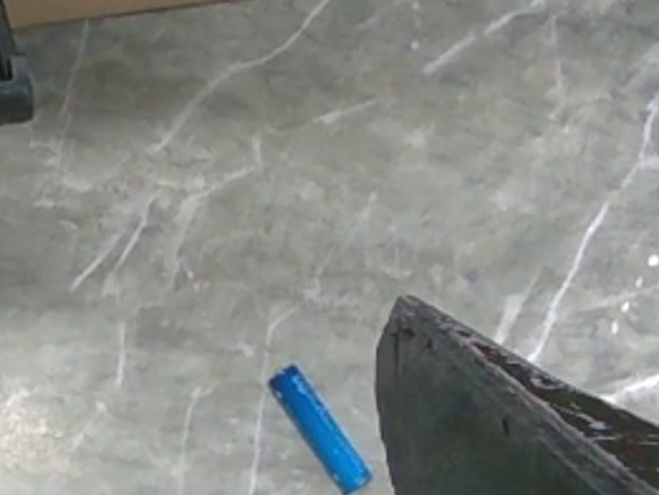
Which is closer to the camera if you compare the small blue cylinder near x=316, y=428 and pixel x=632, y=56? Return JSON.
=> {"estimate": "small blue cylinder near x=316, y=428"}
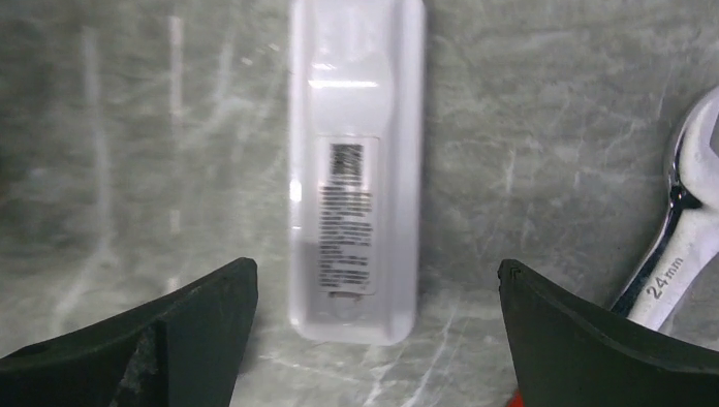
Which is closer to the camera if you compare pixel x=430, y=25 and pixel x=58, y=33? Return JSON.
=> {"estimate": "pixel x=430, y=25"}
